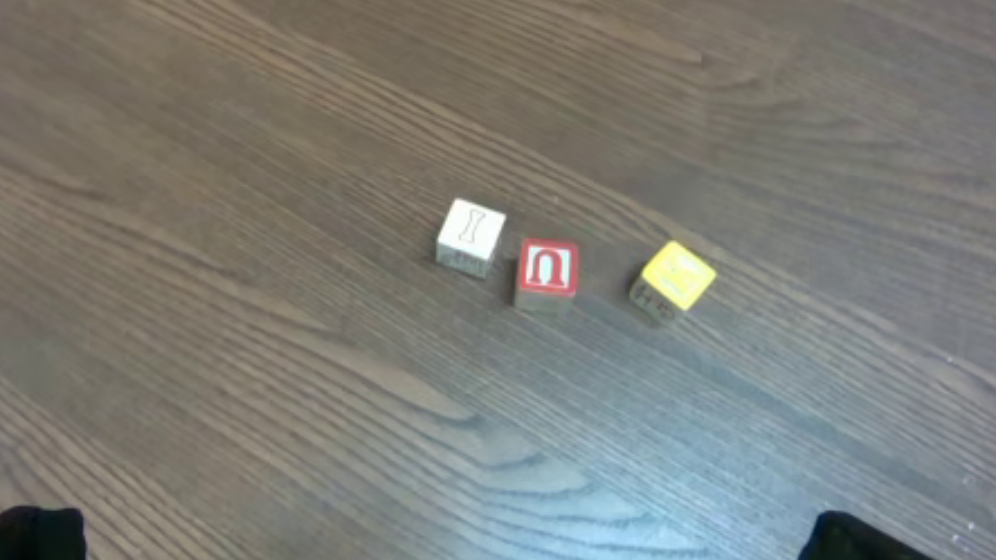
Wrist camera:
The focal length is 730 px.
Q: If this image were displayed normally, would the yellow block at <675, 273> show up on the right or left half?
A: right
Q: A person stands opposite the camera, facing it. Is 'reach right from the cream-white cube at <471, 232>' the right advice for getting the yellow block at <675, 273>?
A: no
